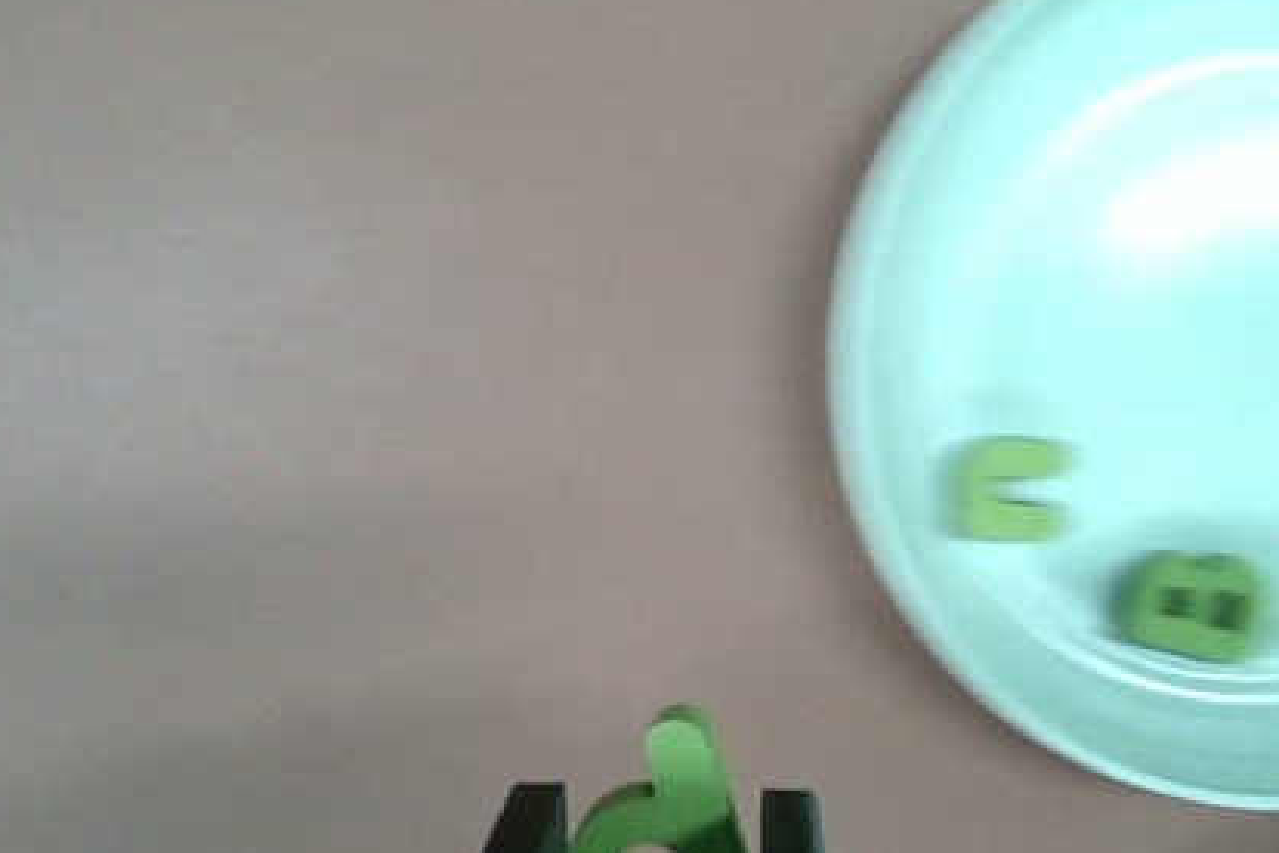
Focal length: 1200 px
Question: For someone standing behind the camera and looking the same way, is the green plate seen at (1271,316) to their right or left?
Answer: Right.

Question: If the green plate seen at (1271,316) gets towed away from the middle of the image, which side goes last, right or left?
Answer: Left.

